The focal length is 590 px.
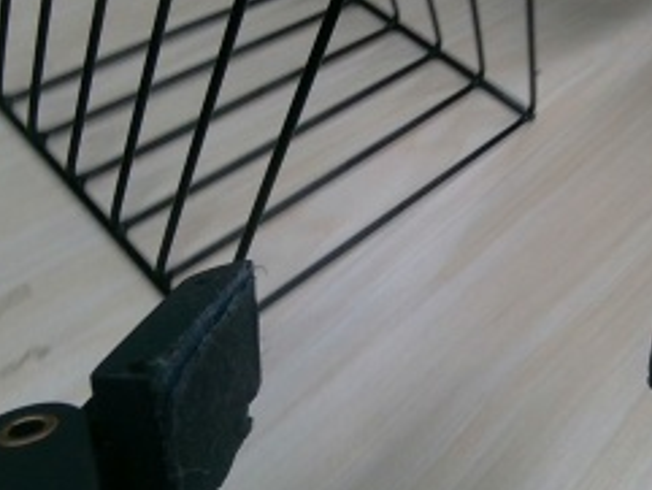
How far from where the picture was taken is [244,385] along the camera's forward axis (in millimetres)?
94

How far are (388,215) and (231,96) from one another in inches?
4.09

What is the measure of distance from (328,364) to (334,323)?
0.017m

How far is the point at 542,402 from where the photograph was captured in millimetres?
203

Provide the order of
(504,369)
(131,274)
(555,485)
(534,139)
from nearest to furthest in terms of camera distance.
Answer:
1. (555,485)
2. (504,369)
3. (131,274)
4. (534,139)

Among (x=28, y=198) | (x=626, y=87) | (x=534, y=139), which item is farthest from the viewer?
(x=626, y=87)

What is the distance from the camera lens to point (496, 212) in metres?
0.255

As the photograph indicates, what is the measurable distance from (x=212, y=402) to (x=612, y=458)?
6.58 inches

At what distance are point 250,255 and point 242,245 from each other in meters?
0.038

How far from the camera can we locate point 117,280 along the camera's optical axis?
23.2 centimetres

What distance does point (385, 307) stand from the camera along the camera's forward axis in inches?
8.89

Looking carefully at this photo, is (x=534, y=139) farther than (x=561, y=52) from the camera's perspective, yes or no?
No

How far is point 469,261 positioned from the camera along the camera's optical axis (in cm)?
23.9

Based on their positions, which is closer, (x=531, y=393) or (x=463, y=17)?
(x=531, y=393)

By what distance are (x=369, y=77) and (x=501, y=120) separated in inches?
2.84

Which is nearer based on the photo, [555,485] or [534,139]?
[555,485]

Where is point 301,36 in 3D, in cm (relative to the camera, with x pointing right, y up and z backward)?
(-1.2, 11.3, -32.6)

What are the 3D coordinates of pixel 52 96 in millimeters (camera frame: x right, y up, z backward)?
(-125, 69, -293)

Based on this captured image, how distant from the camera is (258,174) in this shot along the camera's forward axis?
0.869 feet

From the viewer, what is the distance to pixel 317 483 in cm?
18.8

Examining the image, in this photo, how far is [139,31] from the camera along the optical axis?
326mm

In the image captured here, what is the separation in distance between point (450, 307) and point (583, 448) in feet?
0.230

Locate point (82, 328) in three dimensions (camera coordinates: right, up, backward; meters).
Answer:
(-0.085, -0.030, -0.219)
